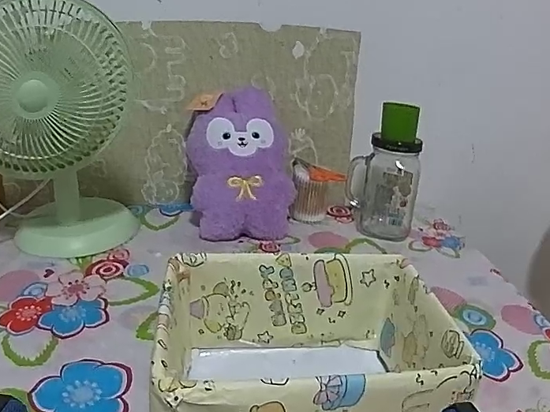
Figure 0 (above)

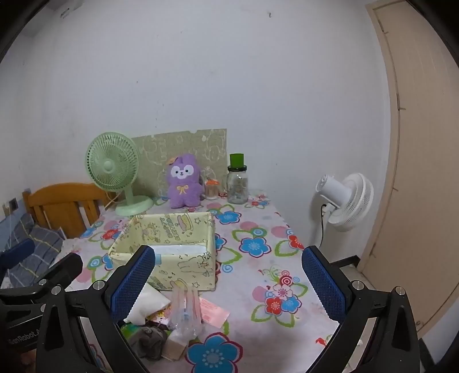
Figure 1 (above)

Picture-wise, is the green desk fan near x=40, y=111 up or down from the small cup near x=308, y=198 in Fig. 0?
Up
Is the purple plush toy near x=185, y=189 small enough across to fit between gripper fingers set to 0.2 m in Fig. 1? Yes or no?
Yes
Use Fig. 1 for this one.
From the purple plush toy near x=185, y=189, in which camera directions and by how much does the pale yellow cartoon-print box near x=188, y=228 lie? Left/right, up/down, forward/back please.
0.065 m right, then 0.101 m down, then 0.237 m back
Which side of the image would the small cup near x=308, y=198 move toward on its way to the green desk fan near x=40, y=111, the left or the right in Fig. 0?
Left
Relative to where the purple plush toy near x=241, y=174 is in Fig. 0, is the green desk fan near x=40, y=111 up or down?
Up
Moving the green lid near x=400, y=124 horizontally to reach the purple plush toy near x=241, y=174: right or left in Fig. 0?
Left
